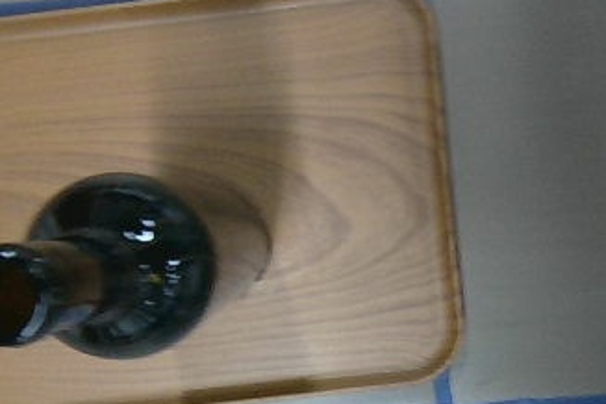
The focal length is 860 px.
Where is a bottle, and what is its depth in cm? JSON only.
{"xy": [112, 273], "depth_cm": 27.9}
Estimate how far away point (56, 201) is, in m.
0.322
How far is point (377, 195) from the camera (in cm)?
47.4
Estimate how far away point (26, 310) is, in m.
0.233
